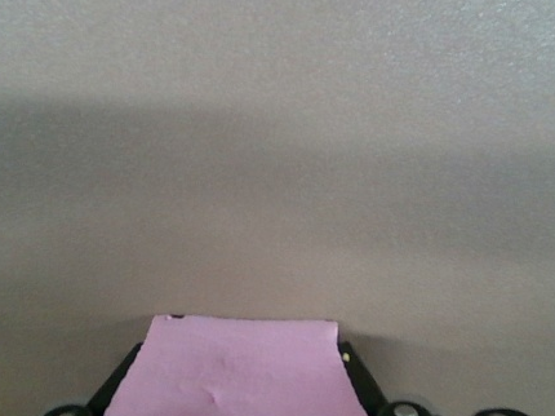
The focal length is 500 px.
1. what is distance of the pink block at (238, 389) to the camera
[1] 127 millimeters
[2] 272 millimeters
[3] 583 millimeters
1
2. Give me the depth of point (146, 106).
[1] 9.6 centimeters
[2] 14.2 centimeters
2
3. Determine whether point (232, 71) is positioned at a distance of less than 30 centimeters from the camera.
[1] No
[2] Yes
2
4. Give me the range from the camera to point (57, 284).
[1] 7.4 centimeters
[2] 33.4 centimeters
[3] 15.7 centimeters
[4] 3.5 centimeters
3
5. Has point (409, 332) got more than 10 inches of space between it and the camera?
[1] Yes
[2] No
2
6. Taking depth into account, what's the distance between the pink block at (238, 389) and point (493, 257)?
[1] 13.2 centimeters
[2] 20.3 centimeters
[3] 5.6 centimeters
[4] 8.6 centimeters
4
